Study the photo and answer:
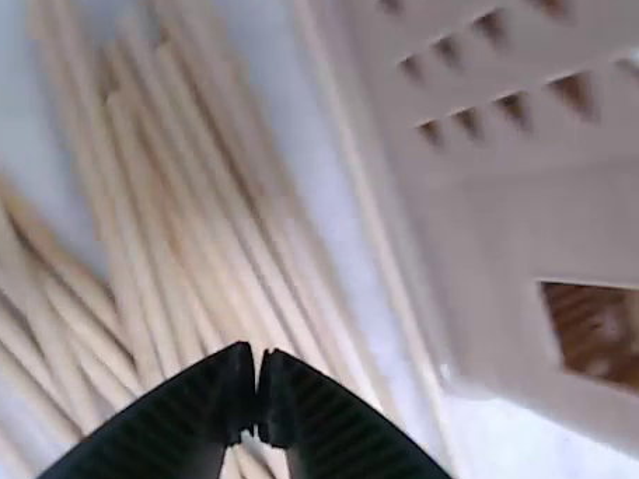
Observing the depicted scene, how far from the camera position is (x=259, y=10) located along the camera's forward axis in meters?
0.175

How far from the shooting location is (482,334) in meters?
0.173

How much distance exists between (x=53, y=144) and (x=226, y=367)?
7.9 cm

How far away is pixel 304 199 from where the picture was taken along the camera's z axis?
18.0 centimetres

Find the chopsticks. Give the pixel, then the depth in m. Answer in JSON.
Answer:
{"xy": [153, 213], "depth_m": 0.164}

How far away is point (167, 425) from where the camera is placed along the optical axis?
101 millimetres

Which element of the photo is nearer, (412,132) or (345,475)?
(345,475)

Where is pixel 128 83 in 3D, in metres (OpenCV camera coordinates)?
(-0.049, -0.040, 0.162)

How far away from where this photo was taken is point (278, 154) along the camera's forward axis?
0.175 m

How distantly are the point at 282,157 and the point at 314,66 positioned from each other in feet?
0.090

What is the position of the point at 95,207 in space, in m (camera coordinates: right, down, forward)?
(-0.057, -0.008, 0.160)

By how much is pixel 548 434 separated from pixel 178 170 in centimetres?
14.4

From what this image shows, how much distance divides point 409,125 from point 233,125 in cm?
4.7

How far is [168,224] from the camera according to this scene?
166 mm

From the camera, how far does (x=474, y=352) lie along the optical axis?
18.0cm

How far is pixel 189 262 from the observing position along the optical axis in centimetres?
16.7

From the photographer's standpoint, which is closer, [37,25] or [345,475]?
[345,475]

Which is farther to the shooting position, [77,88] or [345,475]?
[77,88]
